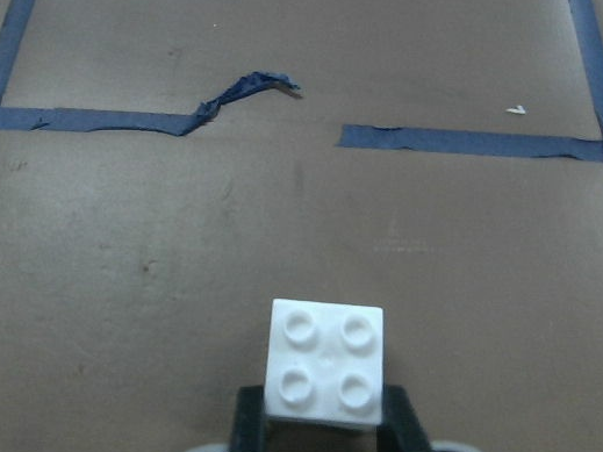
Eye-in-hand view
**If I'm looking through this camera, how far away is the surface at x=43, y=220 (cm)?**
18.5 centimeters

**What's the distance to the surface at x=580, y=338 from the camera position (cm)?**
17.9 centimeters

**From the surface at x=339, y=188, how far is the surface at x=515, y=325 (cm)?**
7.5 centimeters

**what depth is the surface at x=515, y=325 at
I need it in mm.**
179 millimeters

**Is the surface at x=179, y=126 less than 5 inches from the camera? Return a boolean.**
false

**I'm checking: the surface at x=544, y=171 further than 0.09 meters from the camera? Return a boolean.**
true

